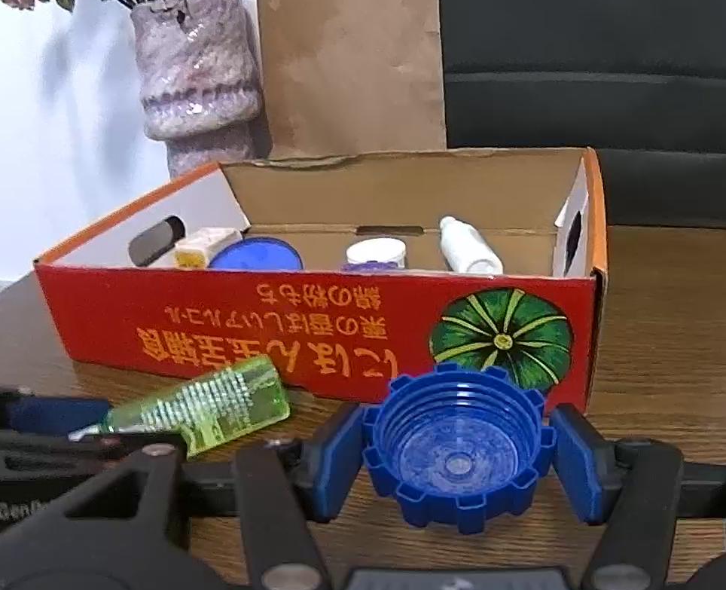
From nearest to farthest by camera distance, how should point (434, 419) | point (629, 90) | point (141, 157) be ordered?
point (434, 419) → point (629, 90) → point (141, 157)

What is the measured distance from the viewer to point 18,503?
0.406 ft

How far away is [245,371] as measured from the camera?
0.822 feet

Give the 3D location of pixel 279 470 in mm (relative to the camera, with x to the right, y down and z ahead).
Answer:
(-15, 29, 91)

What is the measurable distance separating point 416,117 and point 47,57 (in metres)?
0.636

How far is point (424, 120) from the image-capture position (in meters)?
0.492

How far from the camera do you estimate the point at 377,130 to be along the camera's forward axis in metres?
0.511

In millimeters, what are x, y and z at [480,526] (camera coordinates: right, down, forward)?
(26, 54, 121)

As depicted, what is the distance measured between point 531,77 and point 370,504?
34.9 cm

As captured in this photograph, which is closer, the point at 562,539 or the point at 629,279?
the point at 562,539

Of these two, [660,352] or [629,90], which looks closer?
[660,352]

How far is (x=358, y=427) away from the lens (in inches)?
5.19

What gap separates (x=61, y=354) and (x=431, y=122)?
365 millimetres

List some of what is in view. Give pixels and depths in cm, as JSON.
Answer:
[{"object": "brown paper bag", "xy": [351, 41], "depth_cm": 49.2}, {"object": "purple vase", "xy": [197, 71], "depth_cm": 51.1}, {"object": "black paper bag", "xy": [593, 33], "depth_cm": 37.4}, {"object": "blue ribbed lid", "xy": [453, 446], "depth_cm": 14.0}]

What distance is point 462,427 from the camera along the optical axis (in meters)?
0.144

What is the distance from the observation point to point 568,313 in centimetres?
20.5

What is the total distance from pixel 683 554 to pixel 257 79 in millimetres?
575

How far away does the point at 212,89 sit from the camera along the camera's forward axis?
52.4cm
